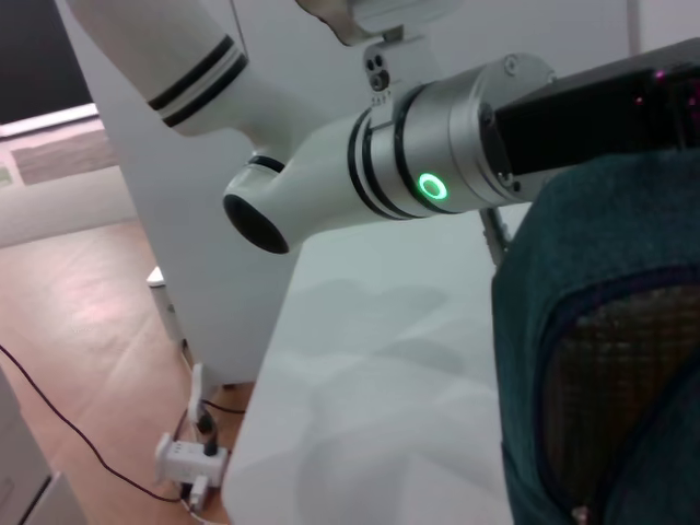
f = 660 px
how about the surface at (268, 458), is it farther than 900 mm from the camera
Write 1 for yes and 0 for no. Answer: 0
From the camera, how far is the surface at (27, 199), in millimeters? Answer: Close to 3310 mm.
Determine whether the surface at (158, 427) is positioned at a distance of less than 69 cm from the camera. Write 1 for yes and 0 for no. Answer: 0
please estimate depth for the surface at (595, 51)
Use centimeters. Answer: Around 120.2 cm.
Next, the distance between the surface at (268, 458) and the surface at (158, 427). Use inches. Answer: I'd say 55.6 in.
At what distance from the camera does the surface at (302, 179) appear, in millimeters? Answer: Maybe 389 mm.
